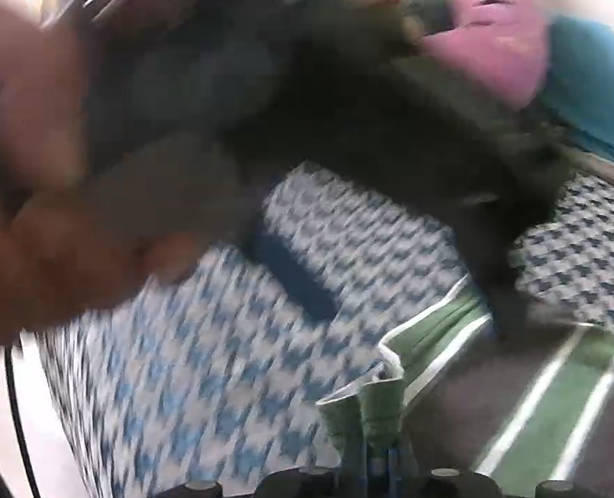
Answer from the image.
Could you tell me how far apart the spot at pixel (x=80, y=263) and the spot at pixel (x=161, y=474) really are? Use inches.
7.0 inches
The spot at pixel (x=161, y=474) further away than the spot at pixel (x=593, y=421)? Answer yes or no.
Yes
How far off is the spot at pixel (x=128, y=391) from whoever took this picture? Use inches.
12.6 inches
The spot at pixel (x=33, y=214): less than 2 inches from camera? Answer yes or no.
No
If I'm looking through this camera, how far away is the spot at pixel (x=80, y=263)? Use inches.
5.0 inches
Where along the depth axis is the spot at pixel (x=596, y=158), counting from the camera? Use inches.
20.3 inches
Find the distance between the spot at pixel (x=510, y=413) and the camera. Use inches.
8.5 inches
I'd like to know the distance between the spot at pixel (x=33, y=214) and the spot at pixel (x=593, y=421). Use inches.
9.4 inches
